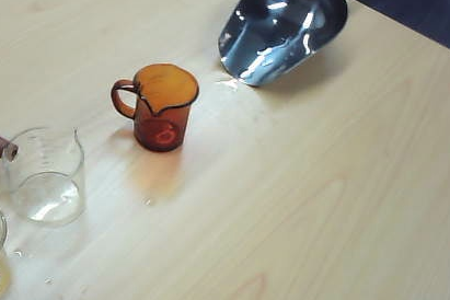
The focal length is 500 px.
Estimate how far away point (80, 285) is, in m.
0.38
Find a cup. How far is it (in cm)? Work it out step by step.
Pixel: (164, 88)
Endpoints: (142, 68), (180, 143)
Apparent span = sqrt((180 - 142)^2 + (143 - 68)^2) = 84 px
True span ≈ 7.7 cm
Depth = focal length * true span / apparent span = 500 * 7.7 / 84 = 45.8 cm
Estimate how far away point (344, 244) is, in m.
0.45
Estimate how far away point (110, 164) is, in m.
0.46
